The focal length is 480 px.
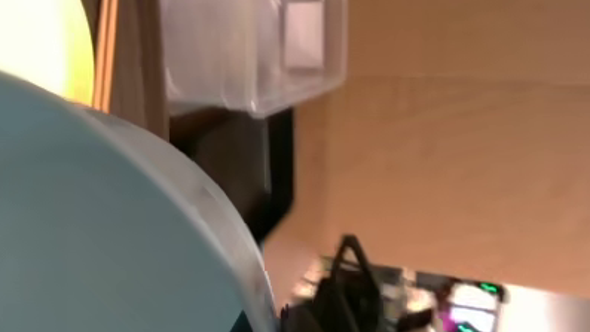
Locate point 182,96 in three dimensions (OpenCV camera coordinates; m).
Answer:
(-0.108, -0.066, 0.451)

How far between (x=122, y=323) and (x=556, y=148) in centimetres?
90.6

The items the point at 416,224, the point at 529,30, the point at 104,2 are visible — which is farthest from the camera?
the point at 416,224

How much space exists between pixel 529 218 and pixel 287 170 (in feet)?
1.665

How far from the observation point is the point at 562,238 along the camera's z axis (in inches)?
36.13

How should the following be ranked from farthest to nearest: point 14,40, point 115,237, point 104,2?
point 104,2 → point 14,40 → point 115,237

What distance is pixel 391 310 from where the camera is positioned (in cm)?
49.3

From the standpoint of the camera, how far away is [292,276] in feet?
2.890

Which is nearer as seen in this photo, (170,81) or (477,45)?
(170,81)

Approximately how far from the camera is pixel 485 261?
0.982 meters

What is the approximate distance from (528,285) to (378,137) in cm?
40.8

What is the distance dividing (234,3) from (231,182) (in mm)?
264

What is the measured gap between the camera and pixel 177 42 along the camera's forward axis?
1.399 feet

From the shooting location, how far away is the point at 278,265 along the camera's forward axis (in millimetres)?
805

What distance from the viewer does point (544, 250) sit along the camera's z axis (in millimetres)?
936

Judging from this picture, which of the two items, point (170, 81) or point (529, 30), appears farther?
point (529, 30)

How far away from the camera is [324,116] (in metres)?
0.979

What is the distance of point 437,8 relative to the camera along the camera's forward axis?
34.57 inches

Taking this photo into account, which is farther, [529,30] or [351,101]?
[351,101]

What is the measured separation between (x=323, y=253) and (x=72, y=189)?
3.192 ft

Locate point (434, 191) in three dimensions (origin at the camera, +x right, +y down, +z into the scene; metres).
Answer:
(0.275, 0.050, 0.978)

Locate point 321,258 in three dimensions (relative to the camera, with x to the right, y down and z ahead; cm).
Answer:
(5.6, 20.1, 106.2)

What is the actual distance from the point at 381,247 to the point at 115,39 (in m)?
0.806
